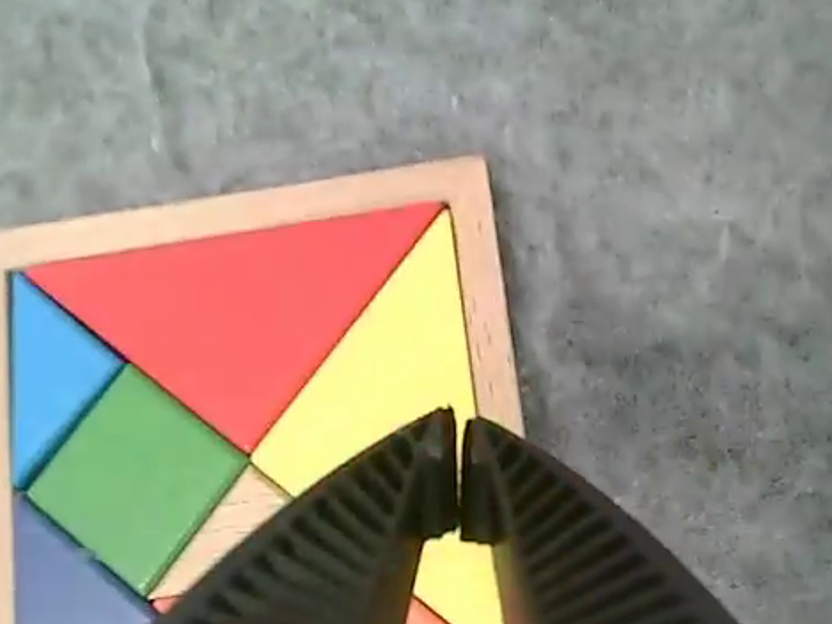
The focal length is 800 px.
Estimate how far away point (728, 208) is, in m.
0.181
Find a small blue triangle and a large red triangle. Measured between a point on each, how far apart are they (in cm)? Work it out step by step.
Small blue triangle: at (61, 364), depth ≈ 18.0 cm
Large red triangle: at (235, 316), depth ≈ 17.7 cm
Difference in the image plane ≈ 4.1 cm
Depth difference = 18.0 − 17.7 = 0.3 cm
Total distance = √(difference in the image plane² + depth difference²) = √(4.1² + 0.3²) = 4.1 cm
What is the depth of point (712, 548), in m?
0.170
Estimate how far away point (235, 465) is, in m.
0.171
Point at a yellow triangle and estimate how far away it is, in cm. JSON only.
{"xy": [400, 364], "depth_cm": 17.2}
